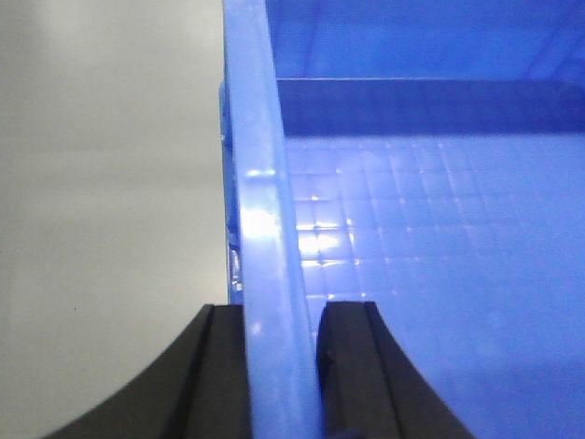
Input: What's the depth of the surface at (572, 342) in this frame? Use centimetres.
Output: 30.8 centimetres.
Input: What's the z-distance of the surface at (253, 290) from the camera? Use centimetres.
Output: 11.2 centimetres.
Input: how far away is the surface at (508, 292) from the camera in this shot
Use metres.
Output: 0.300 metres.
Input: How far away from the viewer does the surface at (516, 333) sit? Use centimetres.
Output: 29.2 centimetres.
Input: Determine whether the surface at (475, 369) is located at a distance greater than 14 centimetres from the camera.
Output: Yes.
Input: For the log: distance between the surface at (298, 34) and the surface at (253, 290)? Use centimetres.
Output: 26.3 centimetres.
